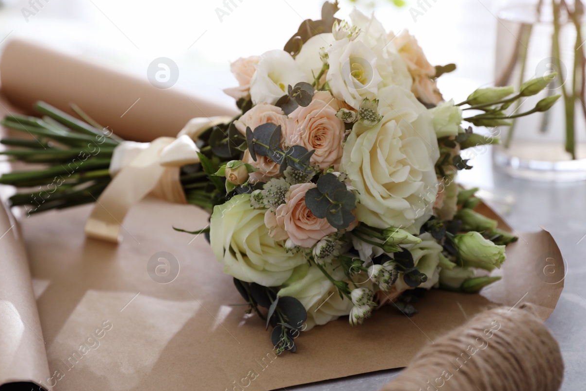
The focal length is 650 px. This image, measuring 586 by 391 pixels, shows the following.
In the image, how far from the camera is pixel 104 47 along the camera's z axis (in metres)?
2.82

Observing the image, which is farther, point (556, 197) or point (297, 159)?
point (556, 197)

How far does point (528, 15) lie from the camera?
1080 mm

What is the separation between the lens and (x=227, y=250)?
0.68 metres

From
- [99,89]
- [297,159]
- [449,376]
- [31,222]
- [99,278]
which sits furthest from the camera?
[99,89]

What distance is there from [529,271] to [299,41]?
1.26 ft

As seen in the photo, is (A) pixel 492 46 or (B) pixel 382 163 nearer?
(B) pixel 382 163

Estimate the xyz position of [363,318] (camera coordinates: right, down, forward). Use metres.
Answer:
(0.07, 0.13, 0.67)

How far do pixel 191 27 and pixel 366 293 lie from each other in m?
2.36

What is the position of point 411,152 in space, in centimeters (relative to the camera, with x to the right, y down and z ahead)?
(12, -4, 68)

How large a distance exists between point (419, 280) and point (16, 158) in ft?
2.26

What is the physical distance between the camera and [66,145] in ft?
3.49

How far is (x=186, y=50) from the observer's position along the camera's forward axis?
295 cm

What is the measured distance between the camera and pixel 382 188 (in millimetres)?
655

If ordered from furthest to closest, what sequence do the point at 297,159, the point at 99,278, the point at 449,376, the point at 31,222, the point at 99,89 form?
the point at 99,89, the point at 31,222, the point at 99,278, the point at 297,159, the point at 449,376

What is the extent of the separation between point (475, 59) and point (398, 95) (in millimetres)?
2111

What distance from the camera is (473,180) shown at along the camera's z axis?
112cm

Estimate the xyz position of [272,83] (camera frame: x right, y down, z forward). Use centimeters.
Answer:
(-2, -12, 70)

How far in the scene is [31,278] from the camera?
827 millimetres

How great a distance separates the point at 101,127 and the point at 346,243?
691 millimetres

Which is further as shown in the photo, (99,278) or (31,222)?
(31,222)

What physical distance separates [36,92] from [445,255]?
2.95ft

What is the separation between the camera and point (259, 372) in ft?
2.10
